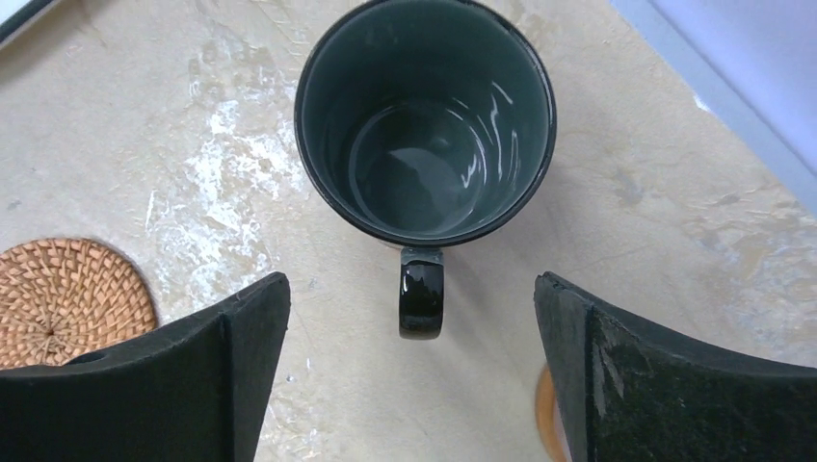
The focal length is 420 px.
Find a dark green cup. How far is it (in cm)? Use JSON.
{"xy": [427, 106], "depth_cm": 21.4}
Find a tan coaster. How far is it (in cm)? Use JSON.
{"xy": [75, 295], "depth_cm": 22.3}
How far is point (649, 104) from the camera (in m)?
0.24
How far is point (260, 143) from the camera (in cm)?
23.5
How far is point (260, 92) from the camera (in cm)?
23.7
